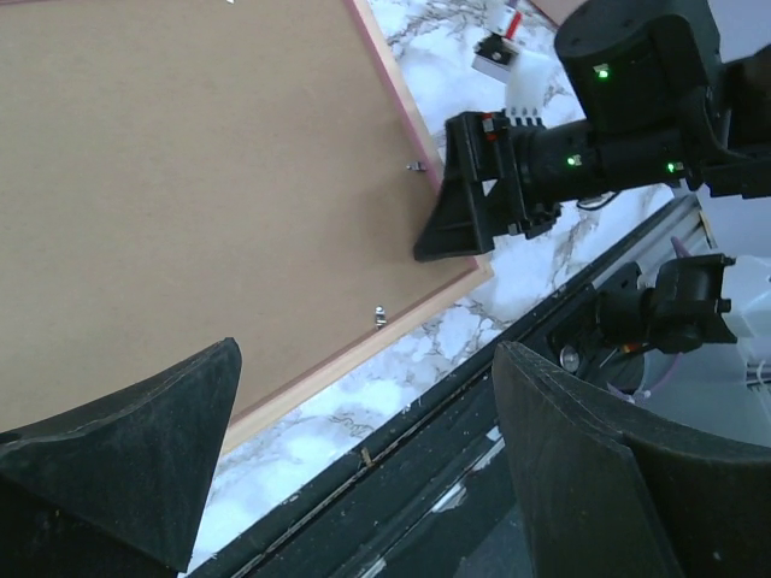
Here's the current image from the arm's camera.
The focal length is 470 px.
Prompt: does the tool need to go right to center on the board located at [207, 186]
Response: Nope

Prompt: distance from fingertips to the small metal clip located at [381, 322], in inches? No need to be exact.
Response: 10

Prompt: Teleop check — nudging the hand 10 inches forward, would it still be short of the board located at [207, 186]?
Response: Nope

